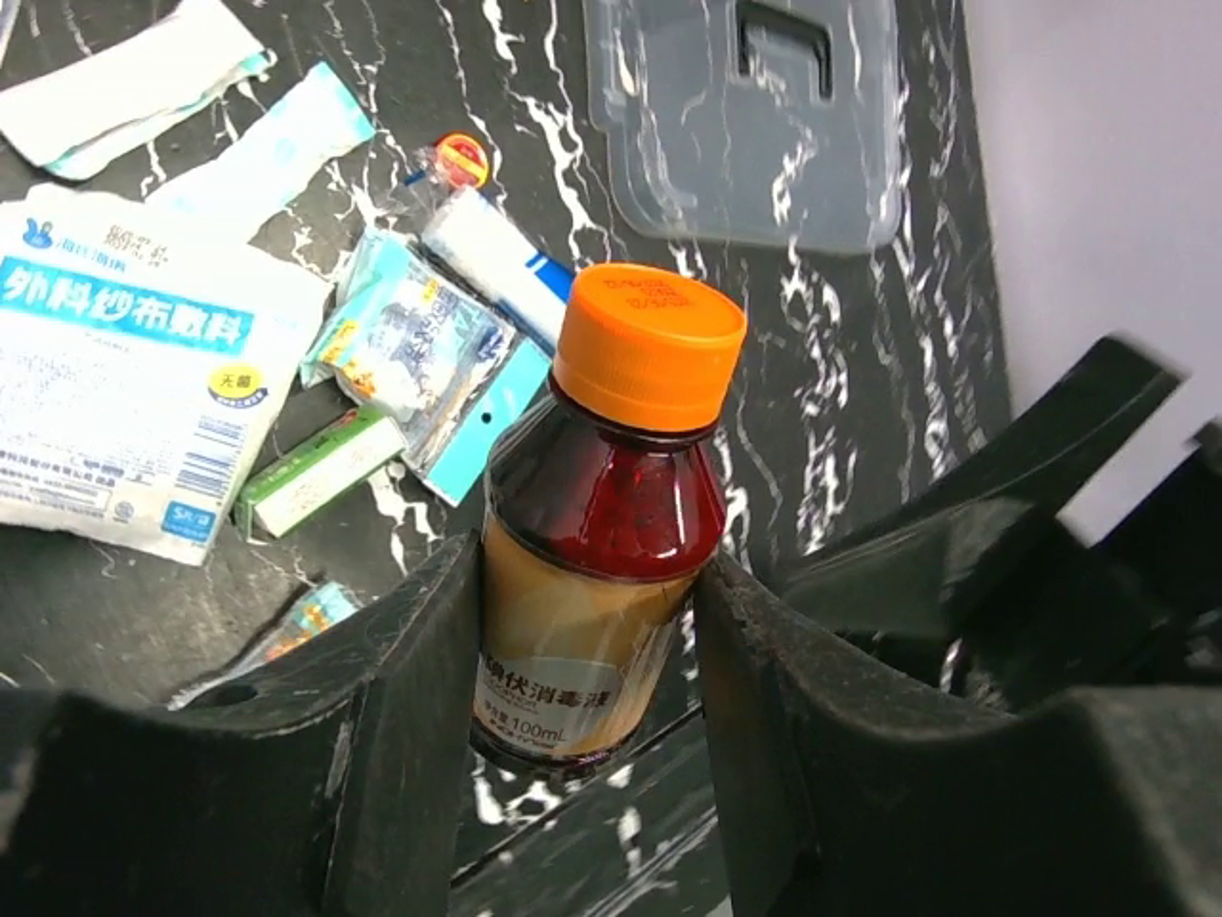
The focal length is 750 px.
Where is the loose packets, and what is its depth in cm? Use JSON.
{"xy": [411, 354], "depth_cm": 29.4}
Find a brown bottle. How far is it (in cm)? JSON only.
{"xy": [608, 480], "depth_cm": 11.7}
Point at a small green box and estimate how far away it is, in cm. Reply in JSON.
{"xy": [325, 467], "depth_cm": 26.3}
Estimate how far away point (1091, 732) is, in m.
0.03
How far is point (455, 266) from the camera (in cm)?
30.4
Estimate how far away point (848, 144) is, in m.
0.48
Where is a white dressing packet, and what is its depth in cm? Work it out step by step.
Position in the image: (115, 381)
Edges: (99, 539), (172, 215)
Size in the image = √((172 - 99)² + (539 - 215)²) = 332 px
True size ≈ 11.0 cm
Distance = focal length × true size / size in the image = 750 × 11.0 / 332 = 24.8 cm
